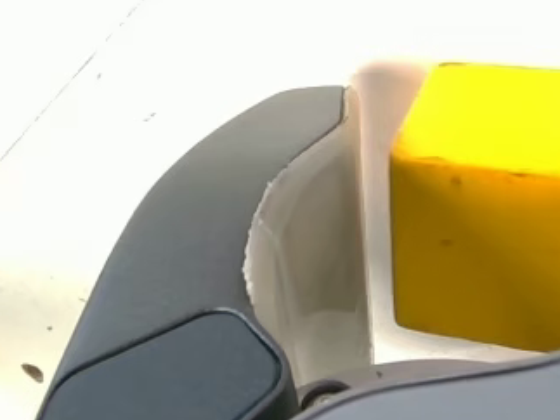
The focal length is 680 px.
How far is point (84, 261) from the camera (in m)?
0.219
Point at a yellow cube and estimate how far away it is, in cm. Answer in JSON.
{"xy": [515, 205], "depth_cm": 10.9}
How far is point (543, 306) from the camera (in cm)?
11.5
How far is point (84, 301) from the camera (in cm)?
23.1
